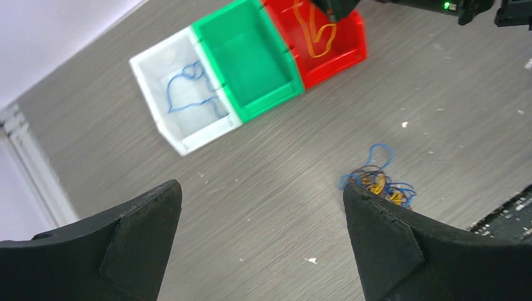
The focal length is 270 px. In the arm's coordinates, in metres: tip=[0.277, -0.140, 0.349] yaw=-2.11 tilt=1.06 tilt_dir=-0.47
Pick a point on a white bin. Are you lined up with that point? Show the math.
White bin: at (182, 141)
Spot straight below the gripper: (288, 196)
Error right in the picture ≈ -0.176 m
Error up in the picture ≈ 0.093 m
Picture right, in the arm's axes = (cos(yaw), sin(yaw)) = (cos(-2.11), sin(-2.11)) = (-0.513, -0.858)
Picture up, in the arm's axes = (-sin(yaw), cos(yaw)) = (0.858, -0.513)
Move = error right × picture right + error up × picture up = -0.176 × (-0.513, -0.858) + 0.093 × (0.858, -0.513) = (0.170, 0.103) m
New position = tip + move = (0.277, -0.140) + (0.170, 0.103) = (0.447, -0.037) m
Distance to move = √(0.170² + 0.103²) = 0.199 m
Lined up (within 0.02 m)? 0.199 ≥ 0.02, so no
